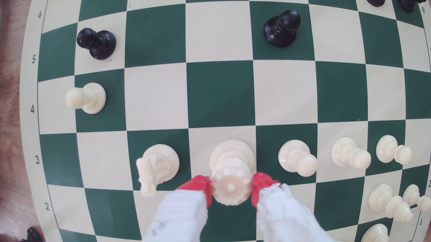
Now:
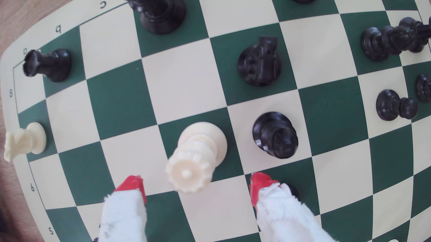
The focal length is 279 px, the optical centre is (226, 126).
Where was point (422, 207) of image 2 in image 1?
[417, 111]
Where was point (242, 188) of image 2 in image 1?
[245, 9]
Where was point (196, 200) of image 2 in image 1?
[199, 13]
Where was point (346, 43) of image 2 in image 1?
out of view
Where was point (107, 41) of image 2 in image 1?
out of view
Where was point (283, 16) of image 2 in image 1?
out of view
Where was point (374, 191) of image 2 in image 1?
[367, 60]
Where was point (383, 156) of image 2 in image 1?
[372, 31]
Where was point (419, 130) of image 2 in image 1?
[405, 29]
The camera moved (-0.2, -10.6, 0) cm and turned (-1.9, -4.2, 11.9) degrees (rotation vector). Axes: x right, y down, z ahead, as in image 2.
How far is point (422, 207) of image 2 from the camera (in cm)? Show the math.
In image 1: (417, 111)
Lens distortion: too large to triangulate
Depth ≈ 14.4 cm
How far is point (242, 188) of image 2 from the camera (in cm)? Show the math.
In image 1: (245, 9)
Lens distortion: too large to triangulate
Depth ≈ 14.3 cm
